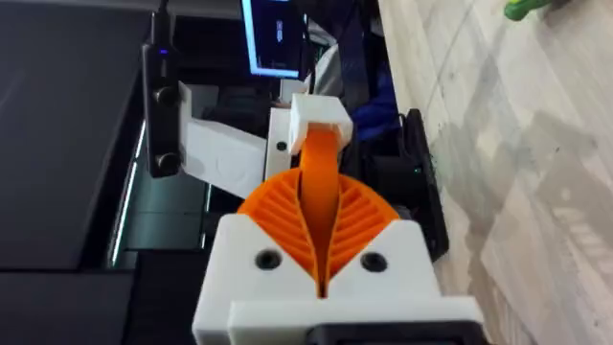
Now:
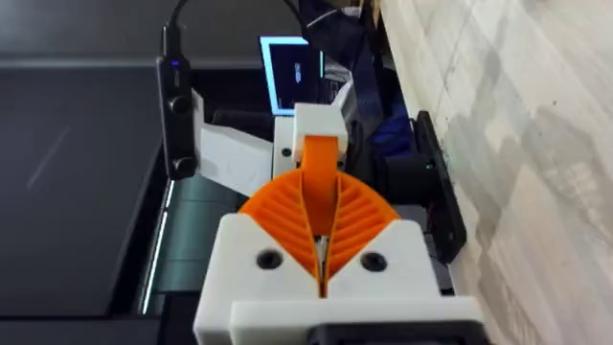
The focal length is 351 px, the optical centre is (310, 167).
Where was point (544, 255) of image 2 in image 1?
[524, 283]
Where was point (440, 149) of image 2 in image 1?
[429, 153]
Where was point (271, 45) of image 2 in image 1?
[252, 0]
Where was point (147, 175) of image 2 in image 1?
[116, 128]
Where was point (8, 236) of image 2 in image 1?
out of view
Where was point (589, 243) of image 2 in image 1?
[569, 286]
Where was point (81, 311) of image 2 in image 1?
[50, 264]
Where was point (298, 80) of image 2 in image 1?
[279, 39]
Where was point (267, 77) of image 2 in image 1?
[247, 33]
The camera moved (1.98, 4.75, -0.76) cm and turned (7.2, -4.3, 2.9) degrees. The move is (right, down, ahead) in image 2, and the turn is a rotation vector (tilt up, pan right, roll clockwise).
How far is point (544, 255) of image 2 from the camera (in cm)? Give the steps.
Match in image 1: (524, 283)
Lens distortion: small
Corrected for the turn = (524, 283) rotated by (-7.2, 4.3, -2.9) degrees = (582, 329)
Parallax in y = 329 - 255 = 74 px
Pixels from centre = 329 - 167 = 162 px
Depth = (focal length * move down - pixels from centre * move ahead) / parallax = (351 * 4.75 - 162 * (-0.76)) / 74 = (1667.25 - (-123.12)) / 74 = 1790.37 / 74 = 24.2 cm
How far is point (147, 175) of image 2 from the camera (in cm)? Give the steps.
Match in image 1: (116, 128)
Lens distortion: small
Corrected for the turn = (116, 128) rotated by (-7.2, 4.3, -2.9) degrees = (149, 182)
Parallax in y = 182 - 175 = 7 px, too small to triangulate
Estimated depth: about 267.3 cm
